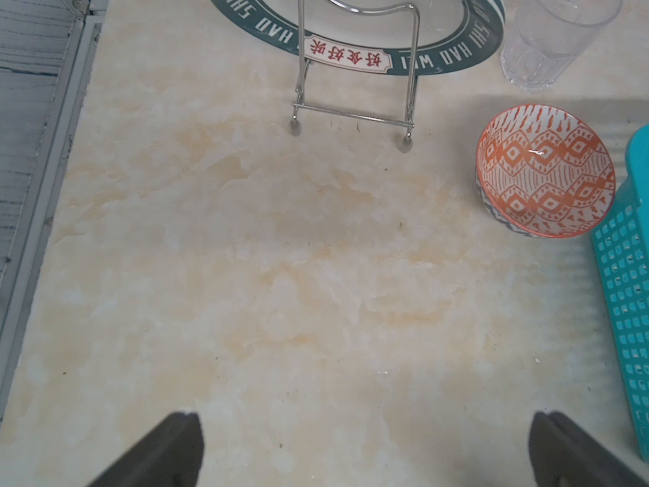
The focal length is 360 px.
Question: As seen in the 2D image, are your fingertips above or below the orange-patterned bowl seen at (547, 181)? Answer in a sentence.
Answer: In the 2D image, the fingertips are below the orange-patterned bowl seen at (547, 181).

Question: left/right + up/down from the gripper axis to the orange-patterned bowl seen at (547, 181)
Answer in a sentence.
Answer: Move the gripper 0.182 m right and 0.035 m down.

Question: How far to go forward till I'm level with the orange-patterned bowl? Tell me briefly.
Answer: 0.255 m in the pointing direction.

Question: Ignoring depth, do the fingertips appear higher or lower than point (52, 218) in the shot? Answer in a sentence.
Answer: The fingertips are lower in the shot.

